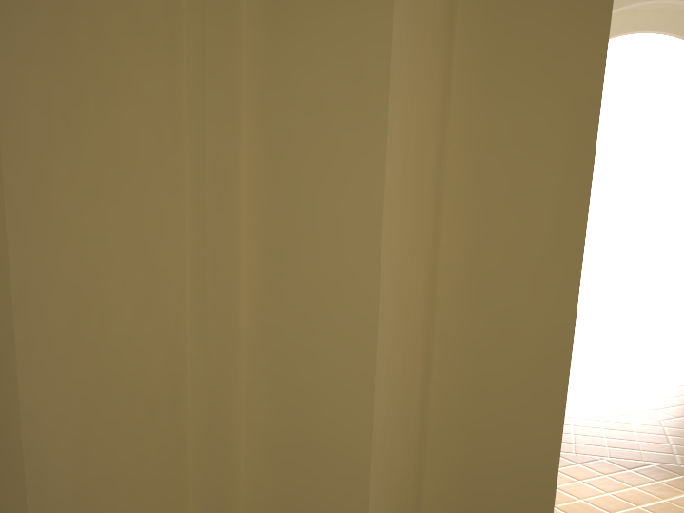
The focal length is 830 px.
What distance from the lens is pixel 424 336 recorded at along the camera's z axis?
2.52m

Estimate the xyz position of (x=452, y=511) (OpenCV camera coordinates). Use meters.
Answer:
(0.39, 0.88, 2.81)

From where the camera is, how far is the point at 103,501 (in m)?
1.35

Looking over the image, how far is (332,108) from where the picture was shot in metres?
1.78

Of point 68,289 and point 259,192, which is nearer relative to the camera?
point 68,289

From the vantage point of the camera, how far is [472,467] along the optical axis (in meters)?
2.78

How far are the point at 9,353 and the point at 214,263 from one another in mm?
599

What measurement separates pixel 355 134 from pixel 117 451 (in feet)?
2.61

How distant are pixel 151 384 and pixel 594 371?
9718 mm

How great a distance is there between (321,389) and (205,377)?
0.28m

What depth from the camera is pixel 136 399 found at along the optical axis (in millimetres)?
1462

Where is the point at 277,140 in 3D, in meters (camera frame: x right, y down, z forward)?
(-0.13, -0.23, 1.81)

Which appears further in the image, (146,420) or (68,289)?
(146,420)

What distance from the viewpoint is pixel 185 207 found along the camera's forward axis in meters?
1.64

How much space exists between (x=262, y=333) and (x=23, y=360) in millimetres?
758

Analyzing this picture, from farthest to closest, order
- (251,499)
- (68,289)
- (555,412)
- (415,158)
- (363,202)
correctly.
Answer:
(555,412) > (415,158) > (251,499) > (363,202) > (68,289)

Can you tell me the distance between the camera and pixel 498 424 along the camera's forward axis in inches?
108

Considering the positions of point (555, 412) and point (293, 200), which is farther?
point (555, 412)

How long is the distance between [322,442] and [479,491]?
114cm

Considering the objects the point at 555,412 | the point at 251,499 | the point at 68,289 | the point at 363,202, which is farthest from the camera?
the point at 555,412

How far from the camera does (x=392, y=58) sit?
69.1 inches

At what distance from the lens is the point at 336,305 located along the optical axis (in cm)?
181

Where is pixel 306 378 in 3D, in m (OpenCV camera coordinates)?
(-0.08, 0.27, 1.84)
